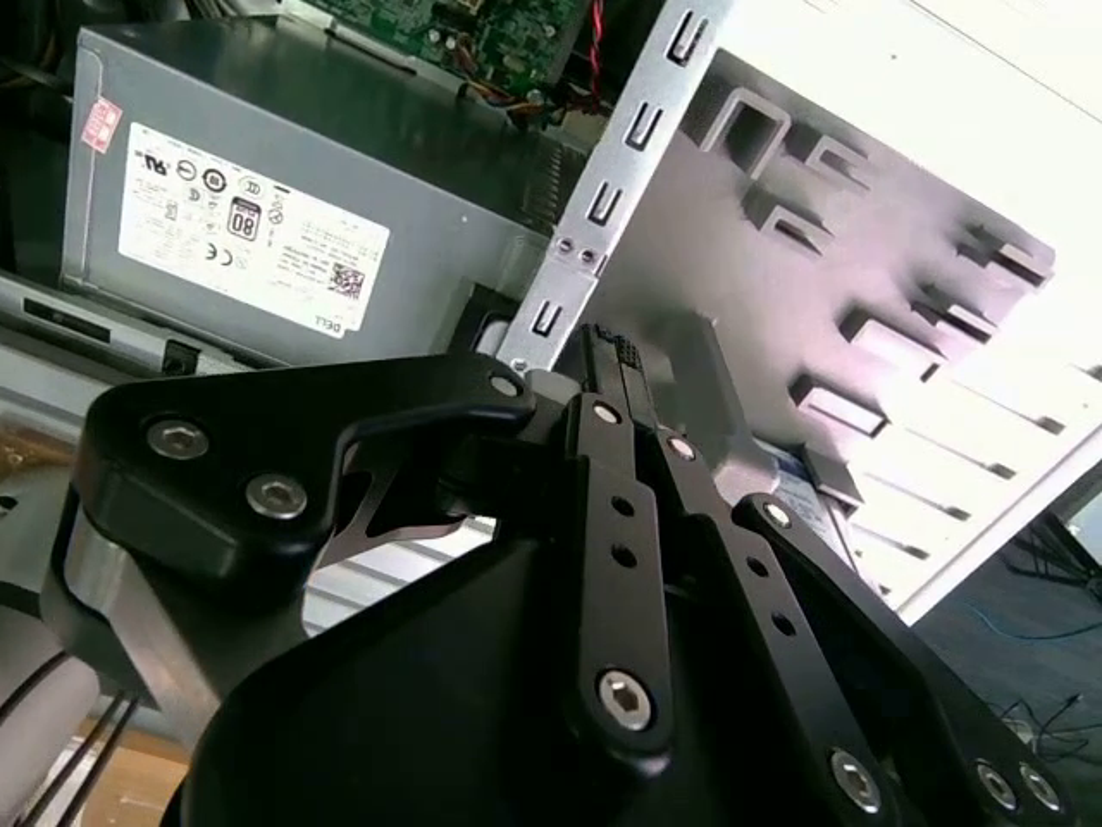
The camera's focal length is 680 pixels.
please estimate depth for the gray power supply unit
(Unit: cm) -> 19.9 centimeters
